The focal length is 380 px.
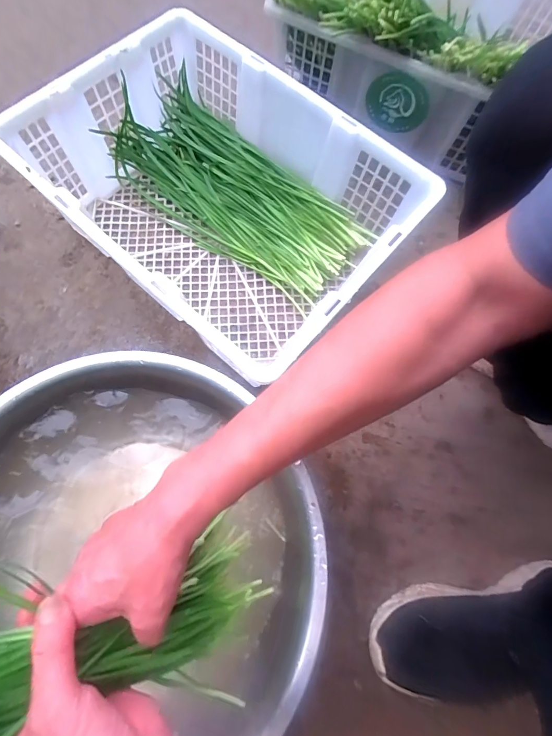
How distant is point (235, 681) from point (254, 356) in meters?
0.36

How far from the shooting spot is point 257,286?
22.66 inches

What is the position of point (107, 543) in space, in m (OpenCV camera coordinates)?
(-0.118, 0.121, 0.264)

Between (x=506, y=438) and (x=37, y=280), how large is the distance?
714mm

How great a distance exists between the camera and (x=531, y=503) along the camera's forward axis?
53.4 centimetres

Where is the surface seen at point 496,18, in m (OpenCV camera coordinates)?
(0.397, -0.633, 0.663)

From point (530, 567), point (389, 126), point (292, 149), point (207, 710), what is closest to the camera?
point (207, 710)

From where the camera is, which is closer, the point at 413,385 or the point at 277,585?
the point at 413,385

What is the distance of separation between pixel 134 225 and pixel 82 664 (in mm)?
546

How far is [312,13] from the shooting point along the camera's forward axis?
49.3cm

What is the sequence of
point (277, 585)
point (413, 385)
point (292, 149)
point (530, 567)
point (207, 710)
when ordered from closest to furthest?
point (413, 385) < point (207, 710) < point (277, 585) < point (530, 567) < point (292, 149)

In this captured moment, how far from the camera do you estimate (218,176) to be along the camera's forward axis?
23.09 inches

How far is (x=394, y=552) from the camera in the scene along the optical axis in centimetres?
49.1

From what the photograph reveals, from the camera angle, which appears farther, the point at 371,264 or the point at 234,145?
the point at 234,145

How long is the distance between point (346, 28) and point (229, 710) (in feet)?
2.64

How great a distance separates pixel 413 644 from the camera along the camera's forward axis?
16.69 inches

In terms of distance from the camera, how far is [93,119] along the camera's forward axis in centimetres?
50.2

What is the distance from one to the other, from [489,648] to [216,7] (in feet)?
4.25

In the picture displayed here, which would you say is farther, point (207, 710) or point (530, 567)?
point (530, 567)

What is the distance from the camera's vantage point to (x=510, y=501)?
0.53 meters

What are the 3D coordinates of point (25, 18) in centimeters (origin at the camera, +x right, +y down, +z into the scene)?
(-47.7, -66.5, 65.9)

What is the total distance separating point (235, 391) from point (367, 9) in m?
0.50

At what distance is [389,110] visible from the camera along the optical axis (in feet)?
1.94
